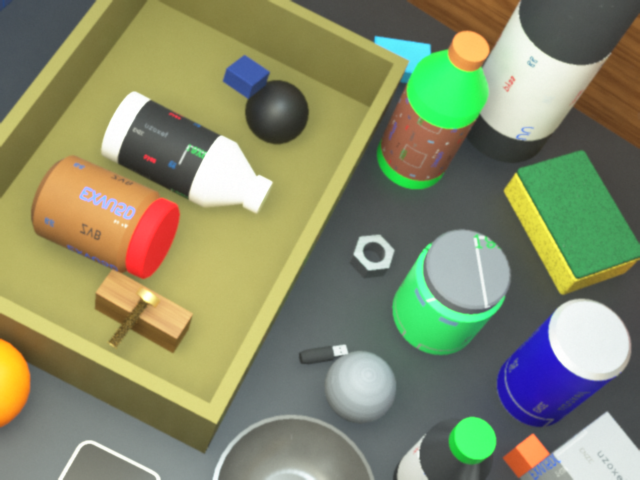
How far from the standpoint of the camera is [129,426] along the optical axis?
830mm

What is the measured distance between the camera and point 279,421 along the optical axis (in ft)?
2.698

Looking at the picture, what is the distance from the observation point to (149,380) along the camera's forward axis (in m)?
0.772

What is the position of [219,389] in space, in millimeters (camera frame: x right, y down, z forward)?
(-73, 108, 779)

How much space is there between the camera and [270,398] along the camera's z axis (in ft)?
2.834

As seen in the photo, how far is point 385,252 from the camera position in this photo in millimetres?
929

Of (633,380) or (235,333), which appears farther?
(633,380)

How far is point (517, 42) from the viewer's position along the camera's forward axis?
2.971 feet

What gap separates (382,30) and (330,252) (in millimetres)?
259

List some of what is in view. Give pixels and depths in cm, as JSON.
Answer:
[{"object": "plug", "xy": [322, 354], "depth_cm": 87.8}, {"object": "block", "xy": [246, 76], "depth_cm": 91.6}]

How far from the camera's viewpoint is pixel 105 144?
89.1 cm

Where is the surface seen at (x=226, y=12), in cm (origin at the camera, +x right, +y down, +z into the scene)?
(-8.6, -21.0, 99.2)

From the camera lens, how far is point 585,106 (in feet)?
4.225

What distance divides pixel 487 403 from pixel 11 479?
0.386 m

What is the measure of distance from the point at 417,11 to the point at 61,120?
1.240 ft

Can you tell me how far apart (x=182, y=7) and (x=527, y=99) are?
334 mm

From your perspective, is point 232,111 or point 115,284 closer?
point 115,284

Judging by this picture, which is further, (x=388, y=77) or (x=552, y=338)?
(x=388, y=77)
